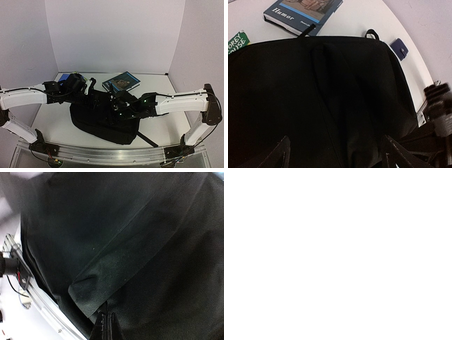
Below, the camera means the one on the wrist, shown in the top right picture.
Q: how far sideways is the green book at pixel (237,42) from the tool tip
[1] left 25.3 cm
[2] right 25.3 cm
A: 1
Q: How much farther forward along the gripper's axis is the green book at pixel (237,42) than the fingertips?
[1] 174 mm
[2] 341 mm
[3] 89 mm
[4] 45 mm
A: 1
